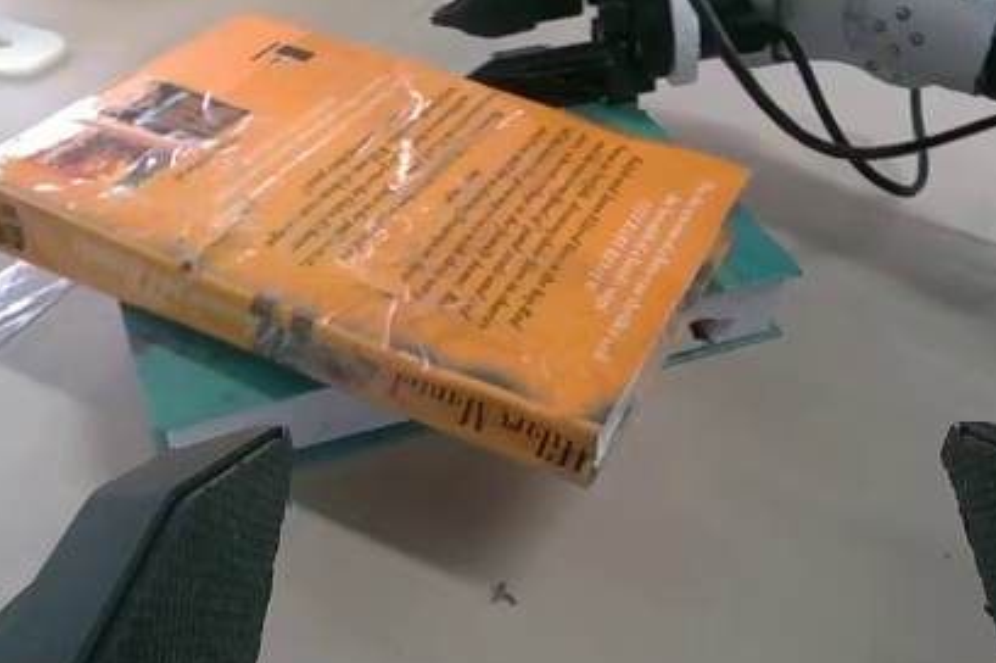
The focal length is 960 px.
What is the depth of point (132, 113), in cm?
33.3
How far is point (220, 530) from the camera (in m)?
0.08
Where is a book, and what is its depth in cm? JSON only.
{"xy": [454, 249], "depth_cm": 30.2}
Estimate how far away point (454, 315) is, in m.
0.28
